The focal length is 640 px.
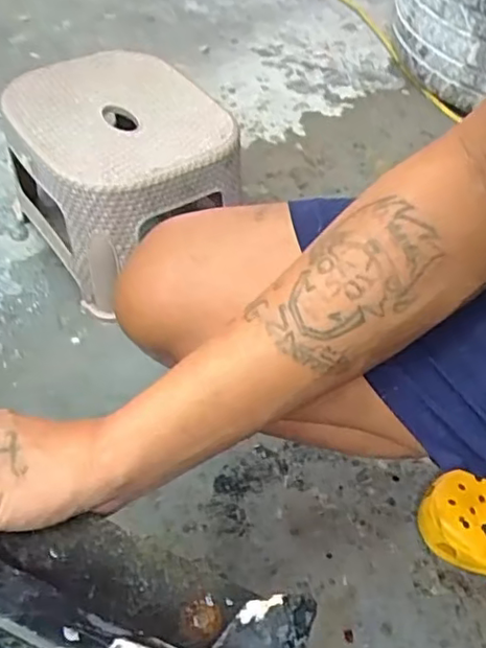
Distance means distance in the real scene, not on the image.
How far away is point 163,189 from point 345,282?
39.7 centimetres

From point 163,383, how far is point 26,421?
0.07 meters

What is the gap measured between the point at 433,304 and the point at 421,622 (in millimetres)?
369

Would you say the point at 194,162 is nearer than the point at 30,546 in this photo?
No

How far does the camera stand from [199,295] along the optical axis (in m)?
0.39

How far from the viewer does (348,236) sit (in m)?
0.32

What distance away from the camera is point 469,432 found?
0.36m

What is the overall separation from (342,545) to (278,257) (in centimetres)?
34.0

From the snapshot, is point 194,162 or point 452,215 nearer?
point 452,215

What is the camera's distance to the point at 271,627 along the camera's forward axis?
27.4cm

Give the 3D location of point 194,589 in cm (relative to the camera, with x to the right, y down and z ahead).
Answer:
(-2.4, 13.1, 31.1)

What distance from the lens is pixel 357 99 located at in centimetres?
117.0

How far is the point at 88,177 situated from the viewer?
0.64 metres

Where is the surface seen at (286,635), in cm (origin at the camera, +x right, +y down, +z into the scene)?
(1.9, 13.4, 27.2)

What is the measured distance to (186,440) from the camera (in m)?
0.32

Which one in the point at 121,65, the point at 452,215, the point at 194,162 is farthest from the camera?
the point at 121,65

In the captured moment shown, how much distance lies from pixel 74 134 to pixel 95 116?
41 mm

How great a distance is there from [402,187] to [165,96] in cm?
50.4

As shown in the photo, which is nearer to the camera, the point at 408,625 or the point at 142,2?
the point at 408,625

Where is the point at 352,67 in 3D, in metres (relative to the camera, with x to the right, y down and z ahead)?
(0.214, -0.501, 1.243)

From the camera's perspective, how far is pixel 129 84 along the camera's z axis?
743 mm

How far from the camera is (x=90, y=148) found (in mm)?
676

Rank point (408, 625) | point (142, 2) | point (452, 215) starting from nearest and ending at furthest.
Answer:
point (452, 215) < point (408, 625) < point (142, 2)
